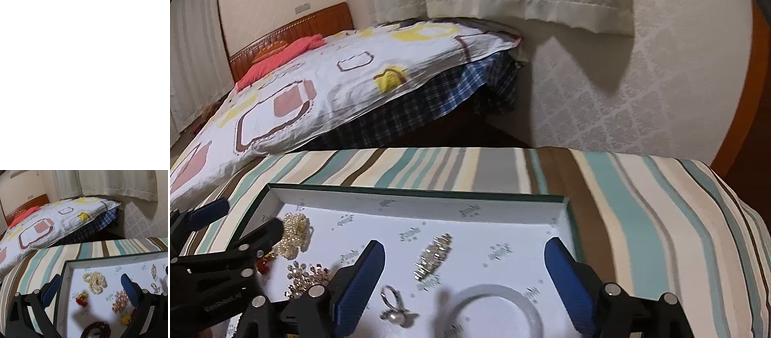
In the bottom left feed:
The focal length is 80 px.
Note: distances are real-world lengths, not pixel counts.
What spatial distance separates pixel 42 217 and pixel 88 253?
0.563m

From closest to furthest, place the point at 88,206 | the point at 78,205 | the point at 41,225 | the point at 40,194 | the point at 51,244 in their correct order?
the point at 51,244 → the point at 41,225 → the point at 88,206 → the point at 78,205 → the point at 40,194

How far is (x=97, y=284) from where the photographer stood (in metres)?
0.164

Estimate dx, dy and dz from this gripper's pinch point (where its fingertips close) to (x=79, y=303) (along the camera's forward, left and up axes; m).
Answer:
(0.006, 0.021, -0.064)

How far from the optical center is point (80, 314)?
0.414 feet

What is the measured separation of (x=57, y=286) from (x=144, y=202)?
0.815m

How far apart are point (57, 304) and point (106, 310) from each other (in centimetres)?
9.5

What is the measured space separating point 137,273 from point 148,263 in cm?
5.1

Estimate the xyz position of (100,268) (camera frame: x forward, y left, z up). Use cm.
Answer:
(19.1, -4.0, -3.7)

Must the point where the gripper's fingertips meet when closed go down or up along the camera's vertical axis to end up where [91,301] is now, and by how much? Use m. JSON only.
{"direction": "down", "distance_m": 0.063}

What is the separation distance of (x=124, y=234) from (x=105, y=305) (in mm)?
925

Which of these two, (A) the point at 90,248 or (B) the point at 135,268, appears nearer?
(B) the point at 135,268

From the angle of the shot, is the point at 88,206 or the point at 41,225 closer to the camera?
the point at 41,225

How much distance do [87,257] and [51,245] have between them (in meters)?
0.270

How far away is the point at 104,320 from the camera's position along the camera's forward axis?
108 millimetres

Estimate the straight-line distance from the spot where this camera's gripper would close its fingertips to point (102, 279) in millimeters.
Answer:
55

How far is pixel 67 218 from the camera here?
47.9 cm

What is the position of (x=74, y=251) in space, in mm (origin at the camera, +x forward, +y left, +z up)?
(284, 33, 10)

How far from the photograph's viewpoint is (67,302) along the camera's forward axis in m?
0.147

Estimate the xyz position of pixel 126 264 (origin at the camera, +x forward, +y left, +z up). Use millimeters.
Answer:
(180, -106, -27)

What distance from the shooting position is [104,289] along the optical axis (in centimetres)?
15.3

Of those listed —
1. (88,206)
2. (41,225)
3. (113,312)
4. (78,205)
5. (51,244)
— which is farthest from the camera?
(78,205)

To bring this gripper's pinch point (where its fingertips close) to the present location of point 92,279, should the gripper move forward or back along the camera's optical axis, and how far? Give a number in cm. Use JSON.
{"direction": "forward", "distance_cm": 4.5}

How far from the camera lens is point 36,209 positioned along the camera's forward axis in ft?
4.466

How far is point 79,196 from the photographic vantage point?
0.914 m

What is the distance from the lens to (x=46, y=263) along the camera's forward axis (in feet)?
0.822

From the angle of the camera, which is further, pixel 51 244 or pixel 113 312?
pixel 51 244
